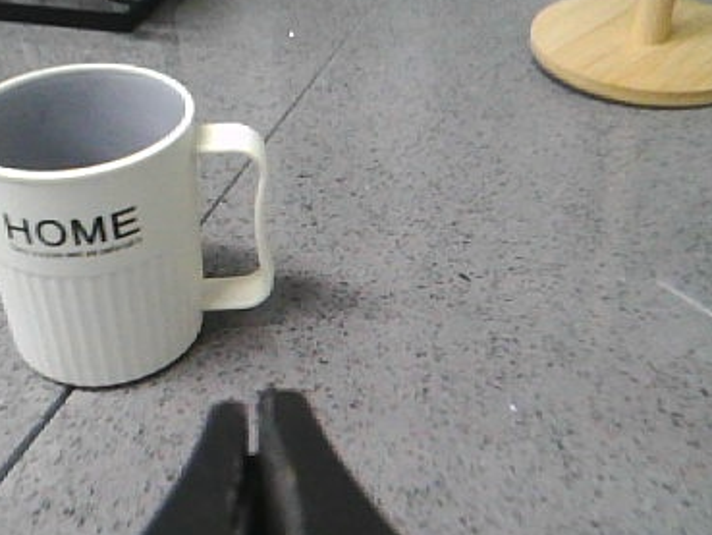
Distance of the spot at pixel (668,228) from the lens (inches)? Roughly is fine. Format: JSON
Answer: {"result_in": 17}
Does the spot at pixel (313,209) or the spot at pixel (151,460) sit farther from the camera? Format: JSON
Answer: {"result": "spot at pixel (313,209)"}
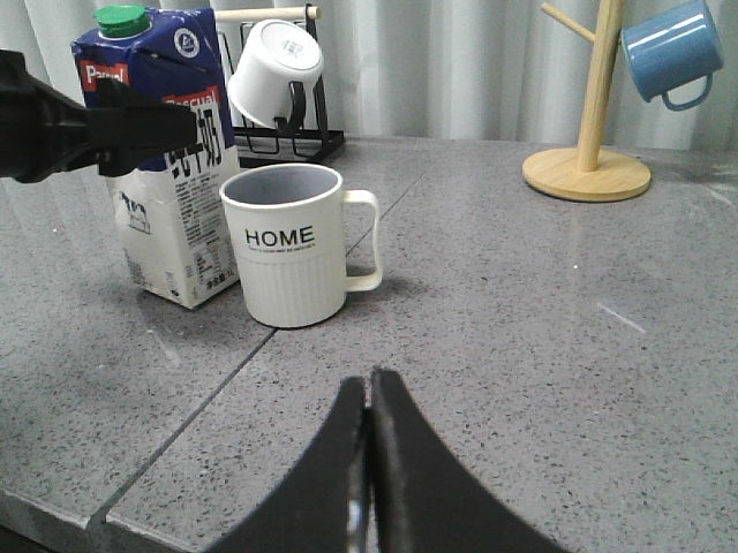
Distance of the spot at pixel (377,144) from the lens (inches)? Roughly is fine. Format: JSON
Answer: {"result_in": 30}
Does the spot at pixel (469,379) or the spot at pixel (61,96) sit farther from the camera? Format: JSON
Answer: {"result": "spot at pixel (469,379)"}
